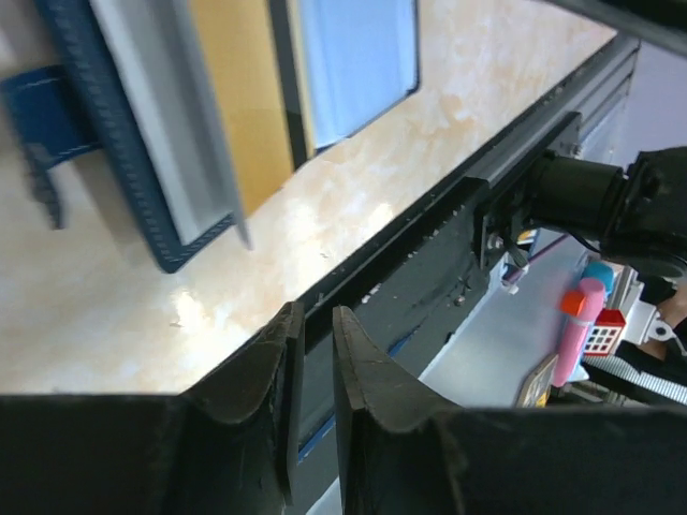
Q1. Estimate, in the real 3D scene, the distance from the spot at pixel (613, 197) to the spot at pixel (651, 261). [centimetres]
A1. 5.5 cm

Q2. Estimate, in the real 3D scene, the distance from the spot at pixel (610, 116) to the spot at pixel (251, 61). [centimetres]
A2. 56.5 cm

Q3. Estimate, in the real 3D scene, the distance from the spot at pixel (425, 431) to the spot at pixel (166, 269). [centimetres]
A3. 11.9 cm

